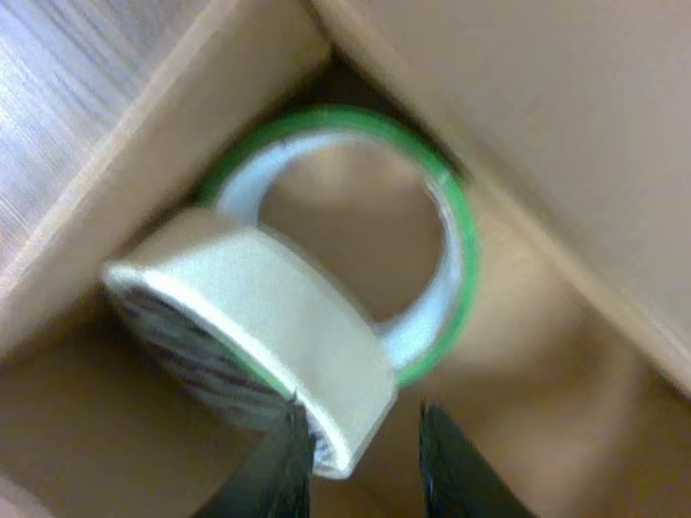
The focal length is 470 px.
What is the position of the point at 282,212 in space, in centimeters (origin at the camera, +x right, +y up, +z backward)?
(-2.6, 1.9, -19.5)

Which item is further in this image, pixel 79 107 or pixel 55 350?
pixel 79 107

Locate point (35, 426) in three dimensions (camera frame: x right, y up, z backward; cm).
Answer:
(-8.4, -4.6, -13.0)

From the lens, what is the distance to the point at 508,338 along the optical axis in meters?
0.193

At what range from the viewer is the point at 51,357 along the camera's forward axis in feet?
0.480

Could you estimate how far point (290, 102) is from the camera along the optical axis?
16.7cm

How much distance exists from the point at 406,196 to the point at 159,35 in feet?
0.383

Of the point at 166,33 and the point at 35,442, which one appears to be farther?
the point at 166,33

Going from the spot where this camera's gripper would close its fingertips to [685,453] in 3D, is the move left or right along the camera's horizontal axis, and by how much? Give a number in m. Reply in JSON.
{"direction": "right", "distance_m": 0.119}

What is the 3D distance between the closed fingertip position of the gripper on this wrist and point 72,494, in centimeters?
8.7

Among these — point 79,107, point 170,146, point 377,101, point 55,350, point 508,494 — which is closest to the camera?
point 508,494

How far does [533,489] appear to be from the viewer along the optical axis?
0.688 feet

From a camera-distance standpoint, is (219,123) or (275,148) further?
(275,148)

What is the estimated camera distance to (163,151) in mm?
110

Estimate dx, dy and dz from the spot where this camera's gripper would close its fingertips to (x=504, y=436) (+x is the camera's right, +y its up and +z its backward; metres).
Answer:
(0.067, -0.045, -0.110)

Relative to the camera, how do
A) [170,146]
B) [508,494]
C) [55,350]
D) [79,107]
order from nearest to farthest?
[508,494], [170,146], [55,350], [79,107]

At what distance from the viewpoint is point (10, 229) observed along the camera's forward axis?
214 mm

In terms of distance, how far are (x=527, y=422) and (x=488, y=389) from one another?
0.024 metres

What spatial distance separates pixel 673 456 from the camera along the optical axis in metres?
0.166

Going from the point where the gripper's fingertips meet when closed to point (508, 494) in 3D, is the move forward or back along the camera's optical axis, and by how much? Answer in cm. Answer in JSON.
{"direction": "back", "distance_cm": 3.4}

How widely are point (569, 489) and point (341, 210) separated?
0.535 feet

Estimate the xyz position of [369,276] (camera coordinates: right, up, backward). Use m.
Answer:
(0.010, -0.008, -0.196)

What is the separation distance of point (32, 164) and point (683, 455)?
0.930 ft

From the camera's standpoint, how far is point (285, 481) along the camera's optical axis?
70 millimetres

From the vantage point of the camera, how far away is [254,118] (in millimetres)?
147

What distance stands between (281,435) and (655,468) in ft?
0.535
